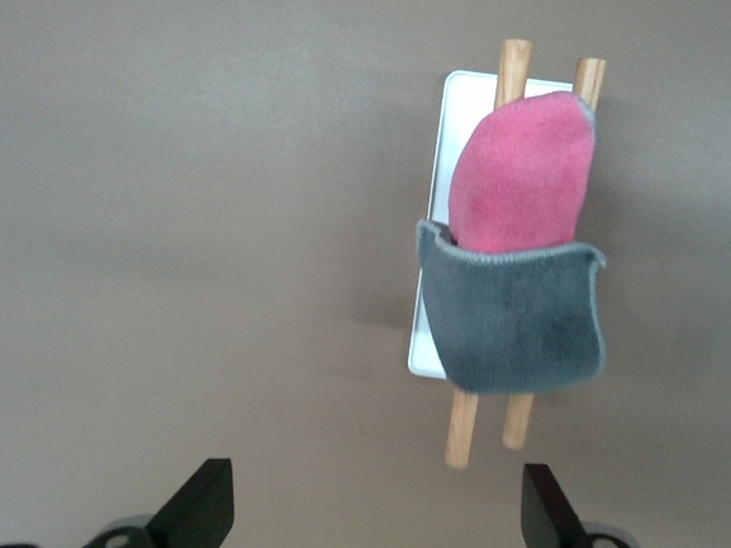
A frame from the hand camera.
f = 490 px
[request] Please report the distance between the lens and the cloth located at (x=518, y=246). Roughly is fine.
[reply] Roughly 26cm from the viewpoint.
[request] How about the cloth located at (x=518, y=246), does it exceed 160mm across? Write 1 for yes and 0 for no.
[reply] 0
